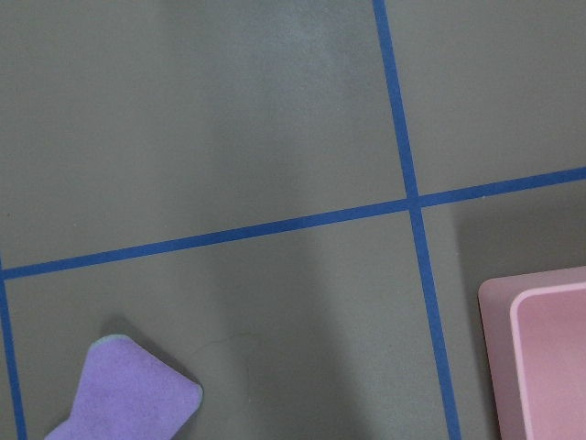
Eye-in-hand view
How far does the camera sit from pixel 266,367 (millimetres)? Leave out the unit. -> 379
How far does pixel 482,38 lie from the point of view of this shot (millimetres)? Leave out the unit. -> 356
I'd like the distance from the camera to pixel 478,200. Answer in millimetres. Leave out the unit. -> 356
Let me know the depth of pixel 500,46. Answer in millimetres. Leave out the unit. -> 354
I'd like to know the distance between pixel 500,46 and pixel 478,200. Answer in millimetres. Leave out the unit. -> 130
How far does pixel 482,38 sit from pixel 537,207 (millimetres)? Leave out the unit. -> 149
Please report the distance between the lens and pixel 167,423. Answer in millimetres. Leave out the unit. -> 358
